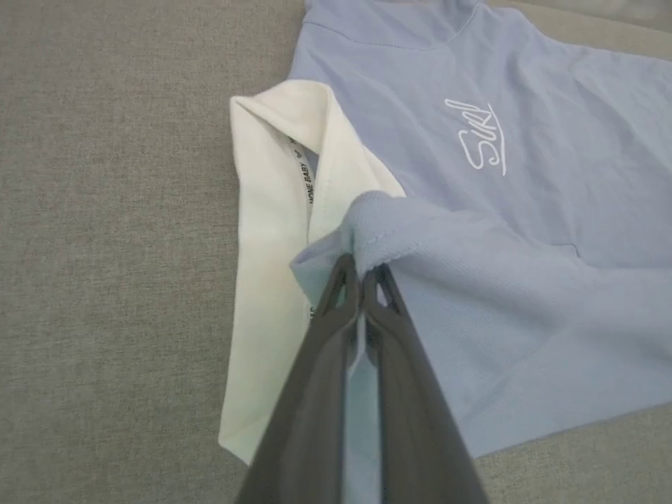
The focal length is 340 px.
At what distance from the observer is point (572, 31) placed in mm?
304

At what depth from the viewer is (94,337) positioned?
0.545ft

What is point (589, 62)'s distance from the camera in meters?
0.288

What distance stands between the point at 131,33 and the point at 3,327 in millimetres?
188

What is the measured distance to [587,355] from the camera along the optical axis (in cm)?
20.7

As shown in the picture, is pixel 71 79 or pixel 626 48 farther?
pixel 626 48

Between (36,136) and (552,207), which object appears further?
(552,207)

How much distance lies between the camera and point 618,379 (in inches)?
8.31

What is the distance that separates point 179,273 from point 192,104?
0.343ft

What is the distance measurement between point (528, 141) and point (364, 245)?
20.7 cm

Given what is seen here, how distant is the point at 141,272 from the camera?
0.579 feet

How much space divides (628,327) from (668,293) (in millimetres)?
47

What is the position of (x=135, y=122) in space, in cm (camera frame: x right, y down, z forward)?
(-11.7, -7.6, 19.8)

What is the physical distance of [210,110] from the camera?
8.17 inches

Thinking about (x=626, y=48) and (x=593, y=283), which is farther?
(x=626, y=48)

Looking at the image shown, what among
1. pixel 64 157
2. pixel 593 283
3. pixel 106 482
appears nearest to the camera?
pixel 106 482

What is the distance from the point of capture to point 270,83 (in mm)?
221

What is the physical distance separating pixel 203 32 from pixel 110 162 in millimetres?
111

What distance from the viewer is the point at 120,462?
0.157m

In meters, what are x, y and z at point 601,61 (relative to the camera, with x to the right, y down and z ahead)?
(0.244, -0.176, 0.293)

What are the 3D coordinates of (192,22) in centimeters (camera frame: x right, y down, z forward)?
(-9.8, -15.6, 22.7)

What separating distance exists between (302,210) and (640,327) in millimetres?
225

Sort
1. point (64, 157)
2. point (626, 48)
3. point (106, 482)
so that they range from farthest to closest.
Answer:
point (626, 48), point (64, 157), point (106, 482)
